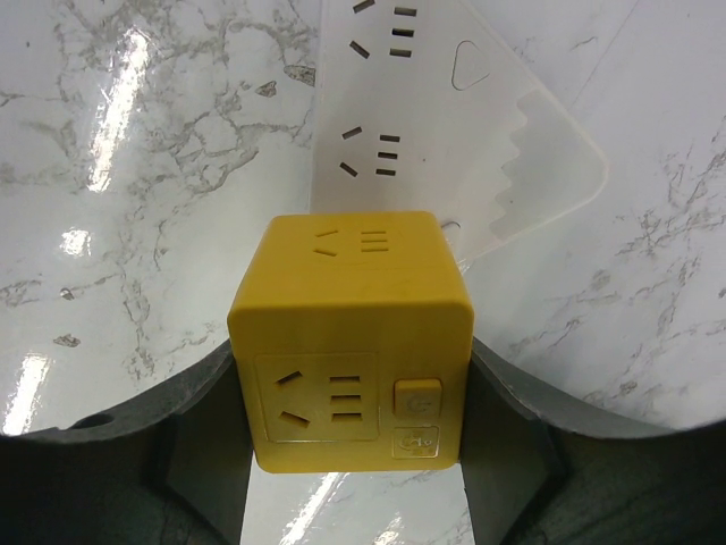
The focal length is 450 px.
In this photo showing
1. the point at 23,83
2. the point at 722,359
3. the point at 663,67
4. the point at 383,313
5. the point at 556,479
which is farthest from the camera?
the point at 722,359

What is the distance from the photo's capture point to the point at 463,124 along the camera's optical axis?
19.8 cm

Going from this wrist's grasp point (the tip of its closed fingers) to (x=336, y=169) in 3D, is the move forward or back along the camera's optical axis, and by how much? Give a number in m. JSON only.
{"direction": "forward", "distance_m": 0.052}

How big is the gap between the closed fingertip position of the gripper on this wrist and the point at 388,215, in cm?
4.4

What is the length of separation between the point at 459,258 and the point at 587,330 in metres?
0.11

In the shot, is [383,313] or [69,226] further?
[69,226]

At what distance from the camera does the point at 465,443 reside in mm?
120

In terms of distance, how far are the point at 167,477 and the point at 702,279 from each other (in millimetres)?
320

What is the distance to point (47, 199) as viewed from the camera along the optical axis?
0.596 ft

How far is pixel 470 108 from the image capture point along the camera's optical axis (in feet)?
0.64

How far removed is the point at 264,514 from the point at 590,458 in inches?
10.94

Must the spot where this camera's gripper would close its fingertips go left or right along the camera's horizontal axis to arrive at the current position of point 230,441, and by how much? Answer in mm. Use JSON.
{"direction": "left", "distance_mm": 29}

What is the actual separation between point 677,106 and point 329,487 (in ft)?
0.96

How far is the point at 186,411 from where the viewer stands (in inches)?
3.15

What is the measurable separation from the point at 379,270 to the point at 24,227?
16.1 cm

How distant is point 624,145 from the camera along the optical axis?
0.23 meters

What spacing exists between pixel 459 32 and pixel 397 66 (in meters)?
0.03

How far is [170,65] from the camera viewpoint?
0.17 metres

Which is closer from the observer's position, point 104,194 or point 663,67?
point 104,194

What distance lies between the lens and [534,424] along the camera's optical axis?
2.86 inches

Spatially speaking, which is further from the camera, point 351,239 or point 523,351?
point 523,351

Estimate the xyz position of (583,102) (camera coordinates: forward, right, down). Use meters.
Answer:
(0.212, 0.107, -0.082)

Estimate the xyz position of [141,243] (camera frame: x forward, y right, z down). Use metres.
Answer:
(0.197, -0.098, -0.013)

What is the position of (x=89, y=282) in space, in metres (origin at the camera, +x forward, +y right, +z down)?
(0.199, -0.123, 0.004)

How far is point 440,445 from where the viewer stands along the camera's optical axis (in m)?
0.12

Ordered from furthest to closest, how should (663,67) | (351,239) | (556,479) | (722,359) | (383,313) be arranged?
1. (722,359)
2. (663,67)
3. (351,239)
4. (383,313)
5. (556,479)

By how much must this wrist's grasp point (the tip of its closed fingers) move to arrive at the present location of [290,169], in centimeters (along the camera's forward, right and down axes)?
(4.8, -2.9, -6.7)
